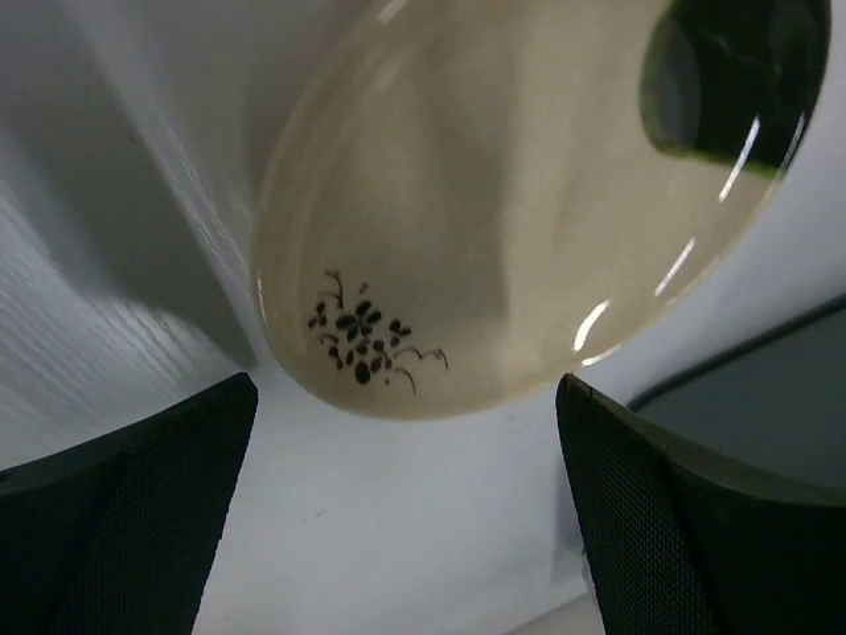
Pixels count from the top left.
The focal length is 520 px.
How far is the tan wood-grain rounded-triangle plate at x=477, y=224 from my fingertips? 0.049m away.
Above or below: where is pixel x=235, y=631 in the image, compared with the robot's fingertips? Pixel x=235, y=631 appears below the robot's fingertips in the image.
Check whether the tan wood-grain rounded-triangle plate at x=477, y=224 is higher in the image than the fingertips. Yes.
